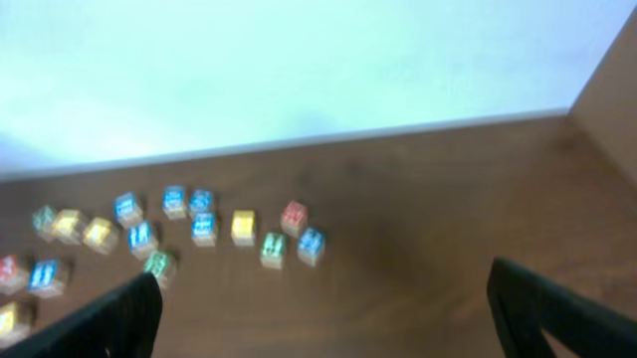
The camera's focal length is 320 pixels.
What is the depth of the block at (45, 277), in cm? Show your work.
Actual size ~ 4.7 cm
Opposite edges: (31, 273), (65, 284)
Size in pixels = sqrt((65 - 31)**2 + (284 - 273)**2) = 36 px
Distance = focal length * actual size / size in pixels = 320 * 4.7 / 36 = 41.8 cm
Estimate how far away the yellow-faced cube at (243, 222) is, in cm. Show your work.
Actual size ~ 5.3 cm
Opposite edges: (243, 210), (243, 245)
Size in pixels = 245 - 210 = 35 px
Distance = focal length * actual size / size in pixels = 320 * 5.3 / 35 = 48.5 cm
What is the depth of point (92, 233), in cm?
48.3
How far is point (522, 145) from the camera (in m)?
0.63
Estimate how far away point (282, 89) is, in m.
0.54
